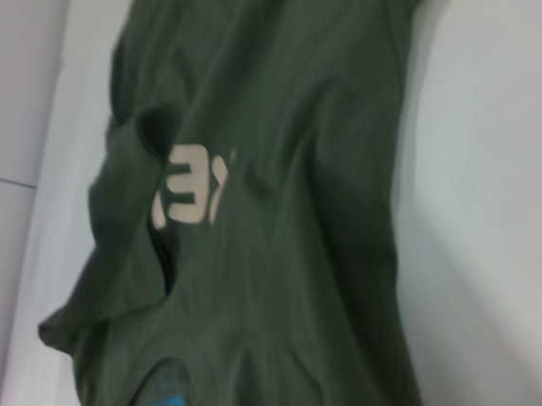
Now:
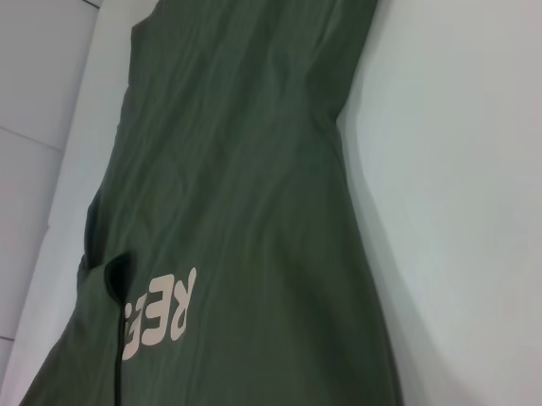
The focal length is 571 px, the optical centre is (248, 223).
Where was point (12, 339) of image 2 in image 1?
[34, 186]
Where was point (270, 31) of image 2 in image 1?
out of view
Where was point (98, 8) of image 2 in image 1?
out of view
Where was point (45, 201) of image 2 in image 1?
[56, 29]
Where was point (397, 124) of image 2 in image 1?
out of view
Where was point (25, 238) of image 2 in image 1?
[37, 73]
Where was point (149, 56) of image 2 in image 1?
out of view
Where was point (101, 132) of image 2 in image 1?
out of view
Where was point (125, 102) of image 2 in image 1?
out of view
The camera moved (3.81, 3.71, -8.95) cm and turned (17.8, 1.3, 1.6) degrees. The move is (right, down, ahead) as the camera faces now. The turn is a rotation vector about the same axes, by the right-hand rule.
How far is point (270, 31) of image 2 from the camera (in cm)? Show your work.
Same point in image 1: out of view, so can't triangulate
Depth by eye ~ 43.3 cm
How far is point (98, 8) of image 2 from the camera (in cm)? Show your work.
Same point in image 1: out of view, so can't triangulate
Depth by eye ~ 134.3 cm
